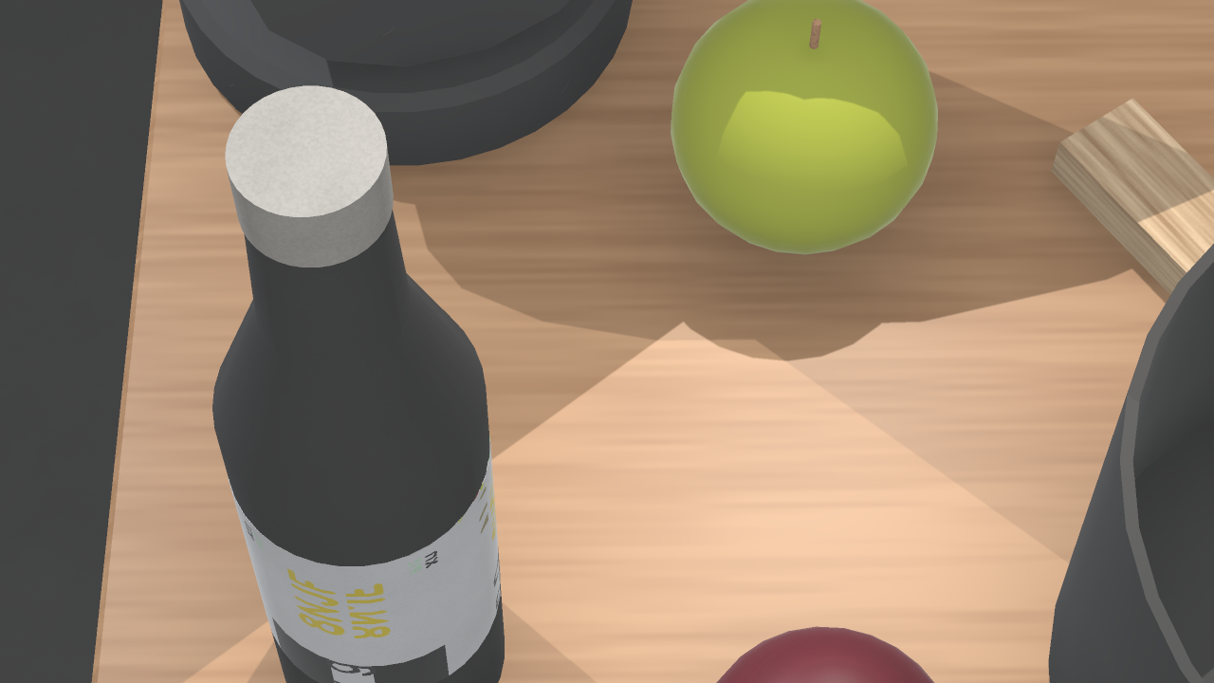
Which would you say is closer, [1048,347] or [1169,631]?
[1169,631]

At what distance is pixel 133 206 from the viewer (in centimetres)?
163.2

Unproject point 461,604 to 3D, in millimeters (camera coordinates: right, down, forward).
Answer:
(-35, 63, 562)

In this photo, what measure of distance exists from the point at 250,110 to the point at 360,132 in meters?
0.021

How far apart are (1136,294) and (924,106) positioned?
0.300ft

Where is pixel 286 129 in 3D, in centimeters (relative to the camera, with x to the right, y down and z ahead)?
(-6.0, -4.0, 44.0)

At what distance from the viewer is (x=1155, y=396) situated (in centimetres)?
60.8

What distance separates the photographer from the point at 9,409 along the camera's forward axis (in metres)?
1.549

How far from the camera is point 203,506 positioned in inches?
25.88

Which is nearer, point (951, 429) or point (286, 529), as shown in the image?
point (286, 529)

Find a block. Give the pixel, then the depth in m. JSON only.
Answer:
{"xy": [1141, 190], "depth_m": 0.696}

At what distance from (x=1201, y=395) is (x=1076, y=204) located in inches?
3.53

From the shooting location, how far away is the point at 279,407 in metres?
0.486

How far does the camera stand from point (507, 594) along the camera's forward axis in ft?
2.113

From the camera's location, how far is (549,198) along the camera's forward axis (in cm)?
71.1

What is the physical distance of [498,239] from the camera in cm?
70.4

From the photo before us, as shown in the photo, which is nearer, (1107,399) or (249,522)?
(249,522)

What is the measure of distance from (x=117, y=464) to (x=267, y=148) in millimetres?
250
